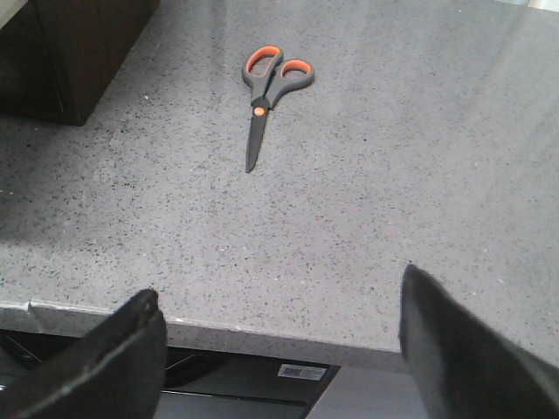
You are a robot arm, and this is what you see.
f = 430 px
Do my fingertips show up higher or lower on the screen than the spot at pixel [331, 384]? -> The fingertips are higher in the frame.
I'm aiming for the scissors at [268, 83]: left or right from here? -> Left, I think.
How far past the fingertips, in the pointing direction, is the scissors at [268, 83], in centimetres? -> Roughly 37.9 cm.
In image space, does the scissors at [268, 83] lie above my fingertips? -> Yes.
